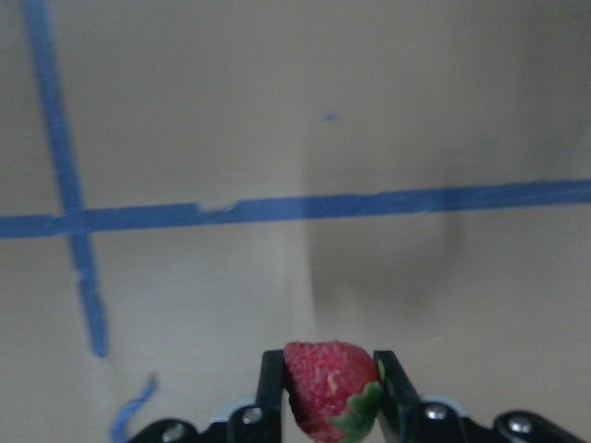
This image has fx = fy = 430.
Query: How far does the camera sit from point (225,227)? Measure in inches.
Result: Point (225,227) sits about 7.2 inches away.
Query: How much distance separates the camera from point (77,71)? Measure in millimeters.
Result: Somewhere near 174 millimeters.
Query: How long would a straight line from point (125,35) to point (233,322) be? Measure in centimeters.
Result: Approximately 12.7 centimeters.
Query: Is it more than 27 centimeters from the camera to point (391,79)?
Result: No.
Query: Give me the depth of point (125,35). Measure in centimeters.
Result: About 17.0 centimeters from the camera.
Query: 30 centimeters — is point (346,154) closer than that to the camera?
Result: Yes.
